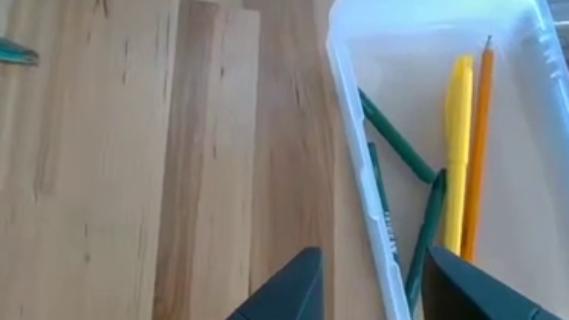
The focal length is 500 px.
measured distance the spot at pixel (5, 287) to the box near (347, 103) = 17.8 cm
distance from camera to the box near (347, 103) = 25.3 cm
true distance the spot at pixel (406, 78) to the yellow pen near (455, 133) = 4.4 cm
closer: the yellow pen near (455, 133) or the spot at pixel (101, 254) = the spot at pixel (101, 254)
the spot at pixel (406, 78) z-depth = 28.9 cm
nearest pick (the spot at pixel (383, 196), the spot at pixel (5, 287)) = the spot at pixel (5, 287)
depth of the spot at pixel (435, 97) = 29.1 cm
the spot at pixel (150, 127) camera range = 25.5 cm
